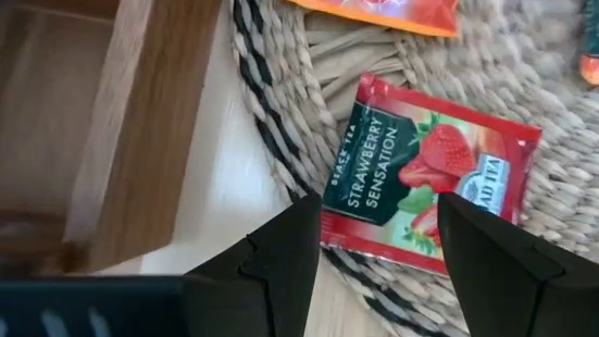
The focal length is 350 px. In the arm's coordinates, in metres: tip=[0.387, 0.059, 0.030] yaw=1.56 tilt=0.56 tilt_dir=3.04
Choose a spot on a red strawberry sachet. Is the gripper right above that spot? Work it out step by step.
Red strawberry sachet: at (432, 176)
Where the gripper would land: (373, 213)
Error right in the picture ≈ 0.023 m
Error up in the picture ≈ 0.014 m
Picture right, in the arm's axes = (cos(yaw), sin(yaw)) = (cos(1.56), sin(1.56)) = (0.011, 1.000)
Picture up, in the arm's axes = (-sin(yaw), cos(yaw)) = (-1.000, 0.011)
Move = error right * picture right + error up * picture up = 0.023 * (0.011, 1.000) + 0.014 * (-1.000, 0.011) = (-0.014, 0.023) m
New position = tip + move = (0.387, 0.059) + (-0.014, 0.023) = (0.373, 0.082) m
Length of the move = sqrt((-0.014)^2 + 0.023^2) = 0.027 m
Lined up (within 0.02 m)? 0.027 >= 0.02, so no
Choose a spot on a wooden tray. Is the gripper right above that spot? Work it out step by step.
Wooden tray: at (129, 113)
Where the gripper would land: (373, 213)
Error right in the picture ≈ -0.075 m
Error up in the picture ≈ 0.028 m
Picture right, in the arm's axes = (cos(yaw), sin(yaw)) = (cos(1.56), sin(1.56)) = (0.011, 1.000)
Picture up, in the arm's axes = (-sin(yaw), cos(yaw)) = (-1.000, 0.011)
Move = error right * picture right + error up * picture up = -0.075 * (0.011, 1.000) + 0.028 * (-1.000, 0.011) = (-0.029, -0.075) m
New position = tip + move = (0.387, 0.059) + (-0.029, -0.075) = (0.358, -0.016) m
Length of the move = sqrt((-0.029)^2 + (-0.075)^2) = 0.080 m
Lined up (within 0.02 m)? 0.080 >= 0.02, so no
